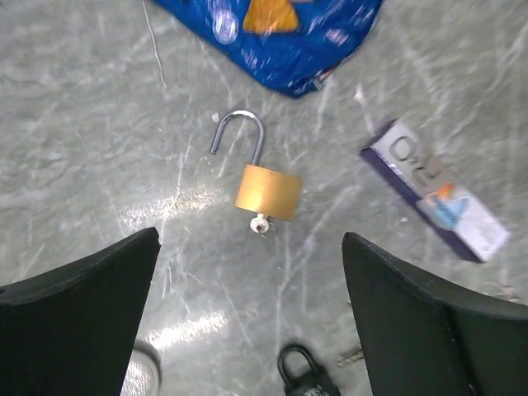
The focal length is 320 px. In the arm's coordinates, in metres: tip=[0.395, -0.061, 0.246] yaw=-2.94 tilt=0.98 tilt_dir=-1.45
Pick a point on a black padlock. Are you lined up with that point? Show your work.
Black padlock: pixel (314, 383)
Spot straight below the gripper: (236, 233)
Offset right in the picture: about 0.088 m
Offset up in the picture: about -0.163 m
Picture right, in the arm's axes = (cos(yaw), sin(yaw)) = (cos(-2.94), sin(-2.94)) = (-0.980, -0.200)
Picture up, in the arm's axes = (-sin(yaw), cos(yaw)) = (0.200, -0.980)
Move = offset right * picture right + offset up * picture up = 0.088 * (-0.980, -0.200) + (-0.163) * (0.200, -0.980) = (-0.119, 0.142) m
Goal = tip + move = (0.395, -0.061) + (-0.119, 0.142) = (0.276, 0.081) m
Length of the move = sqrt((-0.119)^2 + 0.142^2) = 0.185 m
Lined up (within 0.02 m)? 0.185 >= 0.02, so no
